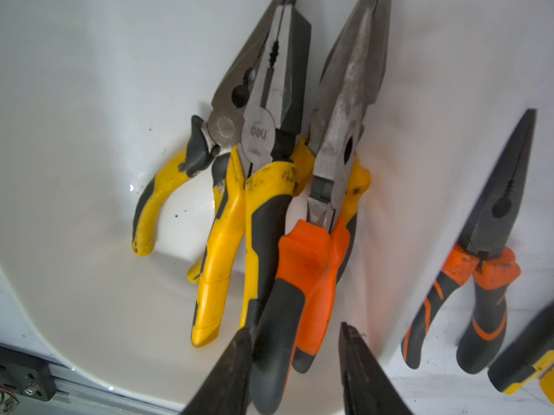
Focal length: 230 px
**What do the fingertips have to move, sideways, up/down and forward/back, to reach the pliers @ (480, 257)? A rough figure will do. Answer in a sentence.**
The fingertips need to go 100 mm right, 8 mm up and 41 mm forward.

